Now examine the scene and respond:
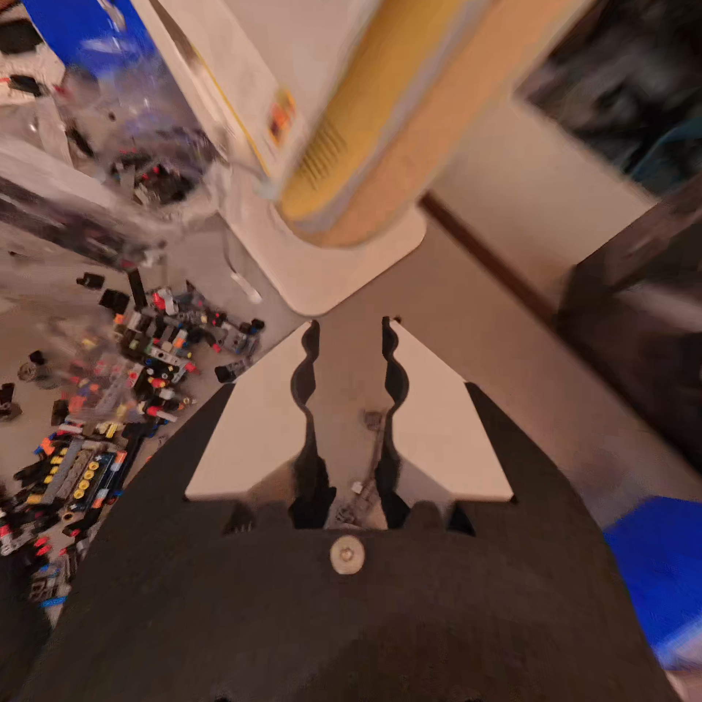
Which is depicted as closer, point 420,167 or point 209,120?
point 420,167

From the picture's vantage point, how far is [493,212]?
310mm

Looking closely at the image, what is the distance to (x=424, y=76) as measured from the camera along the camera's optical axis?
0.083 m

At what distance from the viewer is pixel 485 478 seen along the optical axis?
0.066 m

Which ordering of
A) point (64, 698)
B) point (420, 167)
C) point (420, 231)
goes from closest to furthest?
point (64, 698)
point (420, 167)
point (420, 231)

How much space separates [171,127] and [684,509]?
588 millimetres

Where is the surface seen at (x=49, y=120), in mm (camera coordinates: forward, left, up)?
(334, 342, 261)

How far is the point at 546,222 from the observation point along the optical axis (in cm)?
30.3

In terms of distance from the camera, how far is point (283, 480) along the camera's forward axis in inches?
2.65

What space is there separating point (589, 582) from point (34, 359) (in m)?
0.441

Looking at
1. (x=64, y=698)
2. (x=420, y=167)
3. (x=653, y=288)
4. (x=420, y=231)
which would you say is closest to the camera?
(x=64, y=698)

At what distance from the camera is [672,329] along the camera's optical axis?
0.188 meters

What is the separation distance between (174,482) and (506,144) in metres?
0.427

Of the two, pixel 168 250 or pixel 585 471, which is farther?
pixel 168 250

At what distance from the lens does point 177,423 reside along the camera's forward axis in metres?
0.280

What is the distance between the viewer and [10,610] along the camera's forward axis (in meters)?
0.239

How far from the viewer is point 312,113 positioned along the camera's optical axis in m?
0.095

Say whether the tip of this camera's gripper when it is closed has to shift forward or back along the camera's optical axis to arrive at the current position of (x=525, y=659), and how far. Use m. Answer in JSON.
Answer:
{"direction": "back", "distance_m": 0.113}

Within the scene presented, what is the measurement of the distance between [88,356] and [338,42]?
1.004 ft

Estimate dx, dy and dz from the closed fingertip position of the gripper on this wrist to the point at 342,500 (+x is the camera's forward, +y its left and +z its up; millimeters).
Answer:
(102, 8, -144)

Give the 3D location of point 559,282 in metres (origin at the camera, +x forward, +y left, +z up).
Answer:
(0.287, -0.203, 0.067)

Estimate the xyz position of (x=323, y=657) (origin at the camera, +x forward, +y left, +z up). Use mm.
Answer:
(39, 4, -41)

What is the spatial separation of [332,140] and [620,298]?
0.224 metres

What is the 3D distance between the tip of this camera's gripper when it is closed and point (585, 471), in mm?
245

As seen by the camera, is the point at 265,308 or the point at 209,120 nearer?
the point at 209,120

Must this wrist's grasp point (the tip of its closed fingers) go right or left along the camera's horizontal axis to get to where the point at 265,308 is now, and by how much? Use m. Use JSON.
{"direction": "left", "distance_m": 0.088}

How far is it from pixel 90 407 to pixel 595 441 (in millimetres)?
446
